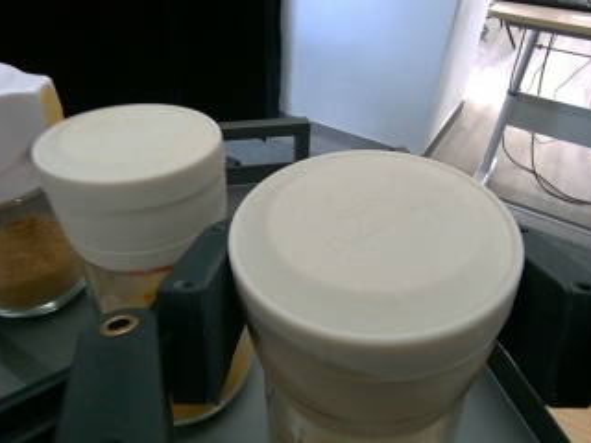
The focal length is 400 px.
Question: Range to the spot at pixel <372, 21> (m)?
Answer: 1.491 metres

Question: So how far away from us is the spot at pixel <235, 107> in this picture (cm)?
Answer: 151.7 centimetres

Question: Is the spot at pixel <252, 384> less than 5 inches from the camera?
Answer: no

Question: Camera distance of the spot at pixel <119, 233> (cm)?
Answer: 12.5 centimetres

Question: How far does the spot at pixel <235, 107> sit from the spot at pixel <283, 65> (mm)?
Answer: 435 millimetres

